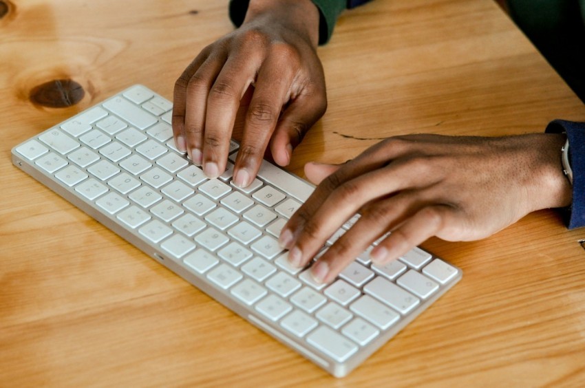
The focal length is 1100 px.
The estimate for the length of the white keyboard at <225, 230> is 0.25 m.
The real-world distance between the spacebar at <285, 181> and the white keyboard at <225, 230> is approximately 0.07 m.
